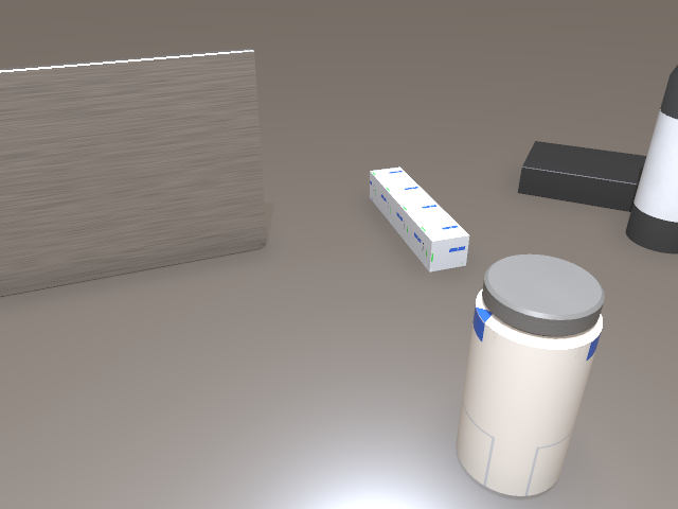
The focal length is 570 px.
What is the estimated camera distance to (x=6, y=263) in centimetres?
56.8

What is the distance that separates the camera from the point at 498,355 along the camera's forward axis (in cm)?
32.9

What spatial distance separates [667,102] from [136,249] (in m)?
0.58

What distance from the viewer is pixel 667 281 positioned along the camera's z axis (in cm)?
59.9

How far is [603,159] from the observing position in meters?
0.79

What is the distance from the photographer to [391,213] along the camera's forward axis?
0.71m

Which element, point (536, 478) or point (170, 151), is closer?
point (536, 478)

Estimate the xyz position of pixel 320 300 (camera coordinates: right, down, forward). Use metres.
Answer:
(-0.019, 0.047, 0.577)

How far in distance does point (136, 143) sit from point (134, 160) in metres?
0.02

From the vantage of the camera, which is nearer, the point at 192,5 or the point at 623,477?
the point at 623,477

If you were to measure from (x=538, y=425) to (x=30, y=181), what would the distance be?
48.0 centimetres

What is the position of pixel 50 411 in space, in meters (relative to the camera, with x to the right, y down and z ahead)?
(-0.229, 0.125, 0.452)

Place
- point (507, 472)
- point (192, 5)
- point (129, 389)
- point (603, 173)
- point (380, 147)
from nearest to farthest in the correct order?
point (507, 472) → point (129, 389) → point (603, 173) → point (380, 147) → point (192, 5)

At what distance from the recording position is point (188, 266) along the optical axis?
0.64 meters

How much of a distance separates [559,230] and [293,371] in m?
0.39

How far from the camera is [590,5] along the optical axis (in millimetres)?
2295

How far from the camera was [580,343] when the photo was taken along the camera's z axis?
1.029ft
